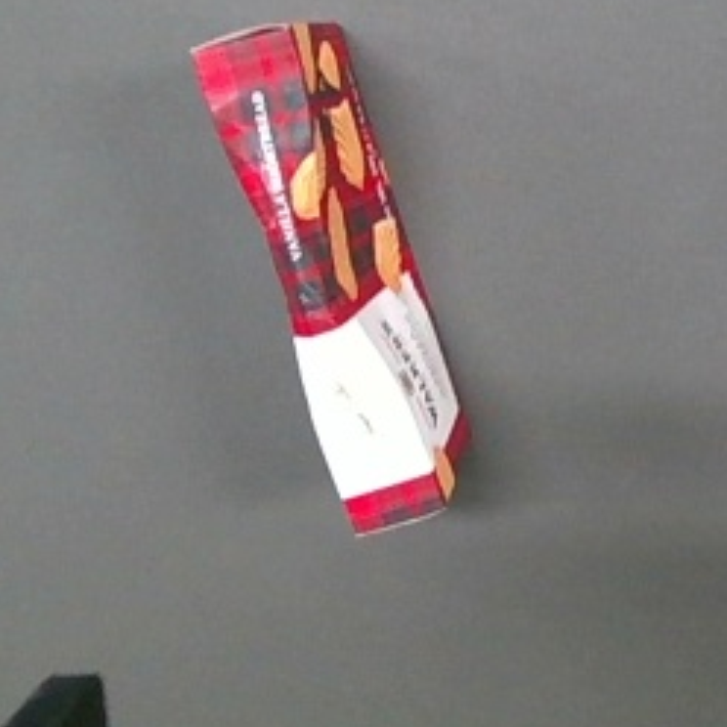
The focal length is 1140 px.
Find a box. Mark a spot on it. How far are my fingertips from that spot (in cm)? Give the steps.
Where the fingertips would meet: pixel (430, 678), depth ~ 16.3 cm
Box: pixel (332, 274), depth ~ 47.6 cm
Forward = object depth - fingertip depth = 47.6 - 16.3 = 31.3 cm
Right of the fingertips ~ -6.4 cm
Down from the fingertips ~ -6.9 cm
Distance = sqrt(forward**2 + right**2 + down**2) = sqrt(31.3**2 + (-6.4)**2 + (-6.9)**2) = 32.7 cm
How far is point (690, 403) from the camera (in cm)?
57.3
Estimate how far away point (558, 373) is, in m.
0.571
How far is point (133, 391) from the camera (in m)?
0.574
